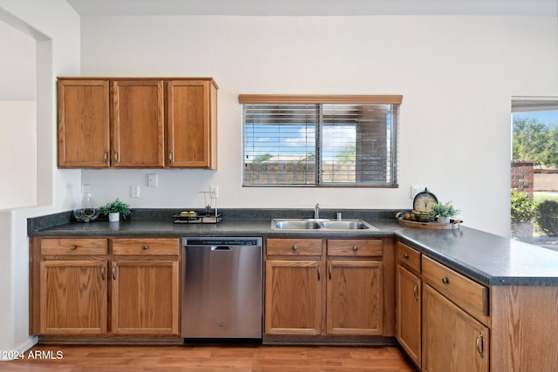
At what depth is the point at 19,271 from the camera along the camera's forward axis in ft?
7.59

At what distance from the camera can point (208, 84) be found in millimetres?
2701

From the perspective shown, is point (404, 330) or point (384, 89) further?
point (384, 89)

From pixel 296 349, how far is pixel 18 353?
2.00 metres

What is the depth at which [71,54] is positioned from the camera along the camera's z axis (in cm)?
292

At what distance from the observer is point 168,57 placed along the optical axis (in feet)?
9.95

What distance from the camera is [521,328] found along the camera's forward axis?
4.43ft

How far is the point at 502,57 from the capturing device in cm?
301

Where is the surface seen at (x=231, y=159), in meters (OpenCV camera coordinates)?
(-0.45, -0.25, 3.06)

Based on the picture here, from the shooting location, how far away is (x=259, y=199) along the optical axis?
10.1ft

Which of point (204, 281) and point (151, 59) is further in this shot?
point (151, 59)

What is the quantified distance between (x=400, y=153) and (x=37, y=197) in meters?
3.21

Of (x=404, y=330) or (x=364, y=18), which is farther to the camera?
(x=364, y=18)

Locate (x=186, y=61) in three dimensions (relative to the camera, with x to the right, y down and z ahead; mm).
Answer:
(-876, -1176, 3031)

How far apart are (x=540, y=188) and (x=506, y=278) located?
240 centimetres

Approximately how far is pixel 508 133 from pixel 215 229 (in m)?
2.82

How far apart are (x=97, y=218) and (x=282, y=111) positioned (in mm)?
1993

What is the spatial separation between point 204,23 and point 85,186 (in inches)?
74.6

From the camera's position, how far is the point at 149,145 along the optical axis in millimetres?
2709

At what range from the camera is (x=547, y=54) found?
3.01 metres

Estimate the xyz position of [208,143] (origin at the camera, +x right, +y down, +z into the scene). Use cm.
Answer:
(-59, -36, 271)
